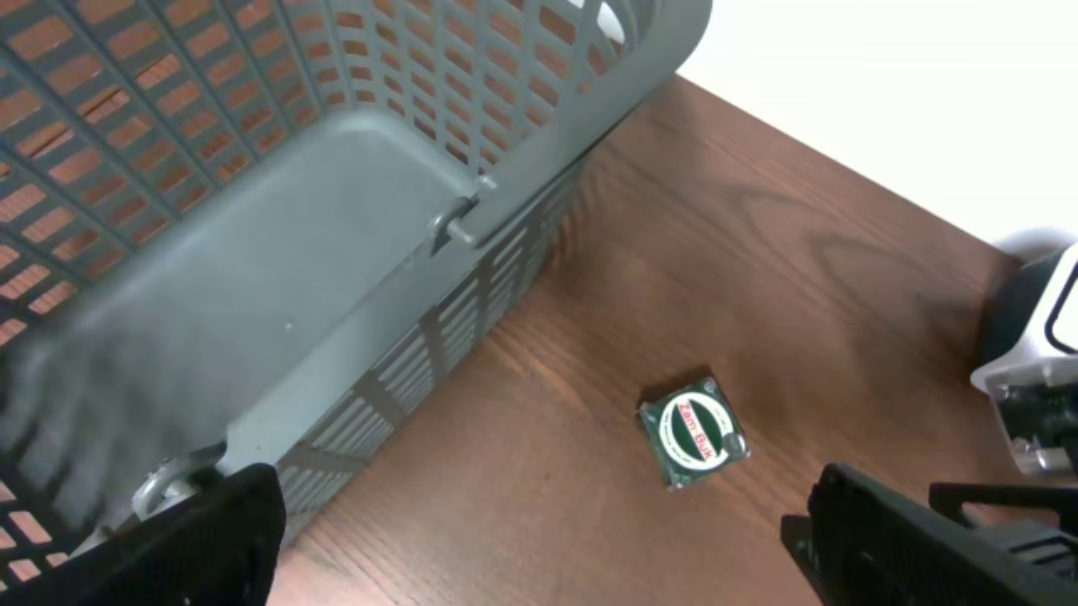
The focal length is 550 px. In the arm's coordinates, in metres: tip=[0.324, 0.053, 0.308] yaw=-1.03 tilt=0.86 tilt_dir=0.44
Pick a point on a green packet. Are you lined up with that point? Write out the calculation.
Green packet: pixel (691, 421)
Where the gripper would land if lowered straight down: (490, 526)
Offset right in the picture ≈ 0.144 m
Offset up in the picture ≈ 0.072 m
Picture right, in the arm's axes = (cos(yaw), sin(yaw)) = (cos(-1.03), sin(-1.03)) = (0.515, -0.857)
Picture up, in the arm's axes = (-sin(yaw), cos(yaw)) = (0.857, 0.515)
Move = offset right × picture right + offset up × picture up = 0.144 × (0.515, -0.857) + 0.072 × (0.857, 0.515) = (0.136, -0.086) m
New position = tip + move = (0.324, 0.053) + (0.136, -0.086) = (0.460, -0.033) m
Length of the move = √(0.136² + (-0.086)²) = 0.161 m
Lined up (within 0.02 m)? 0.161 ≥ 0.02, so no
